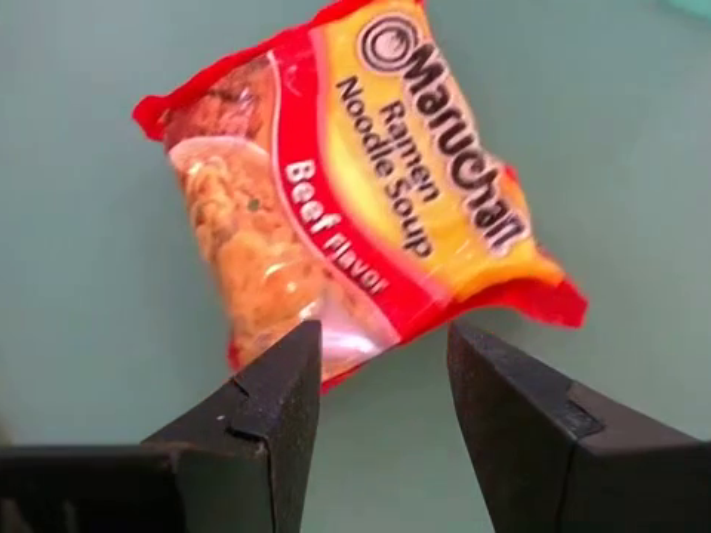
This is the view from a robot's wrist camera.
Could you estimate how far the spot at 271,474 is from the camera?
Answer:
Roughly 6.0 centimetres from the viewpoint.
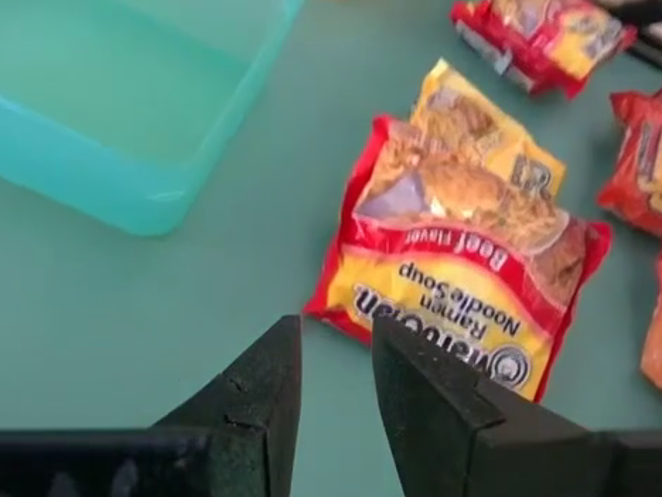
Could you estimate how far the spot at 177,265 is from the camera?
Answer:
Roughly 22.4 centimetres from the viewpoint.
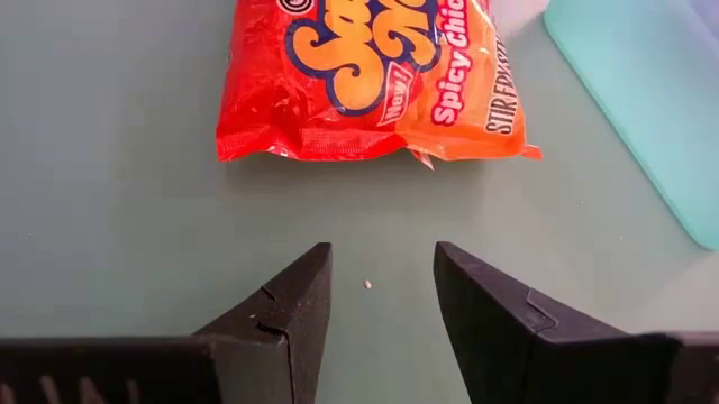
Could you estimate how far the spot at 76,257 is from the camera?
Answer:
Roughly 10.4 centimetres from the viewpoint.
